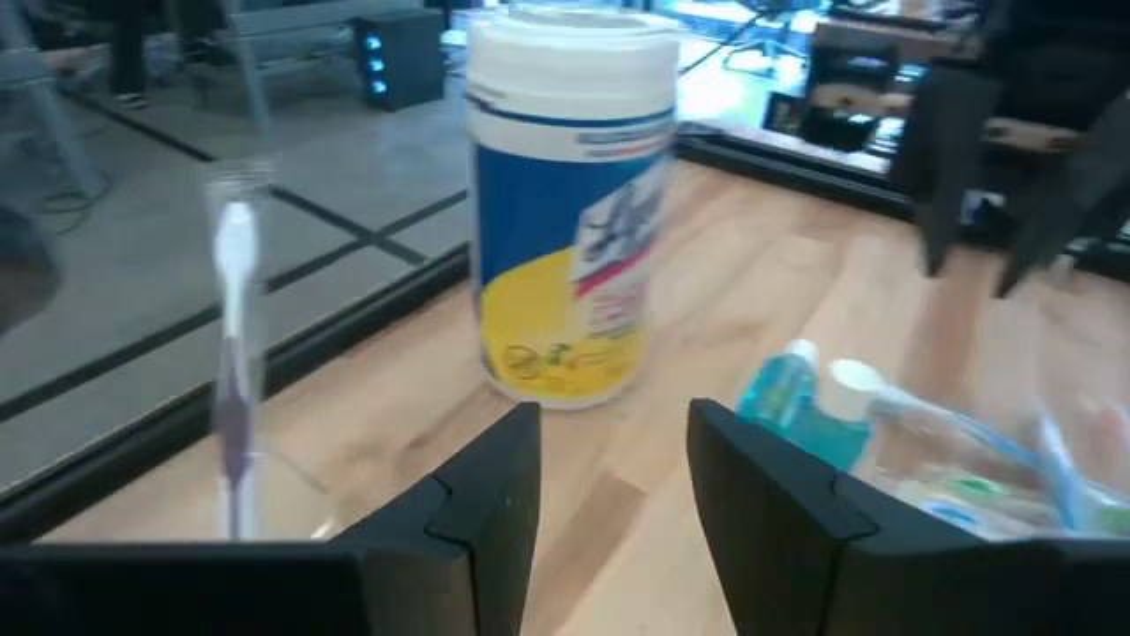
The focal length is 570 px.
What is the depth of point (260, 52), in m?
3.423
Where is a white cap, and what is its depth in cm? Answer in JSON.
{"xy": [857, 382], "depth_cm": 25.7}
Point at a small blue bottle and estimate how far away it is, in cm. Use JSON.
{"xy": [830, 431], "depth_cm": 27.0}
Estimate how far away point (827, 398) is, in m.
0.264
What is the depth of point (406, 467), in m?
0.317
